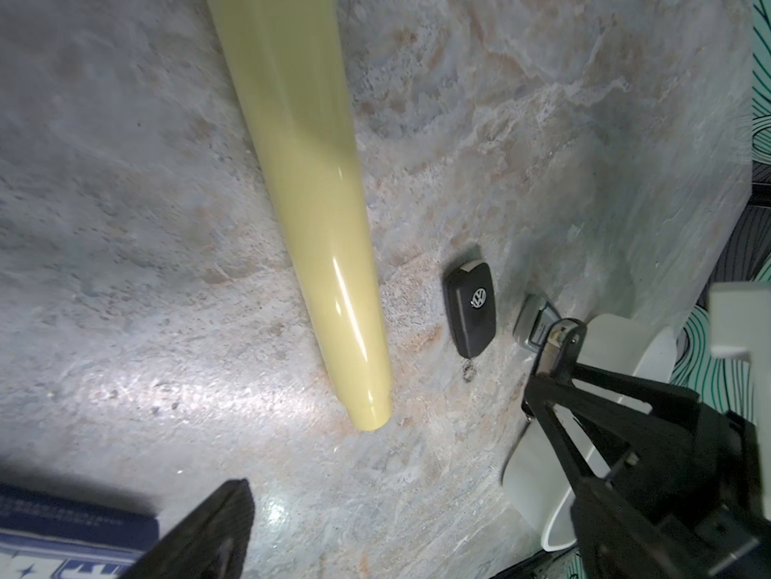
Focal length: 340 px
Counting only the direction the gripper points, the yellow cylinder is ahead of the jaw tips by 5.3 cm.
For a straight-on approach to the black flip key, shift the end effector 3.7 cm to the right and 0.1 cm up.
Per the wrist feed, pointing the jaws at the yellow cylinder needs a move up.
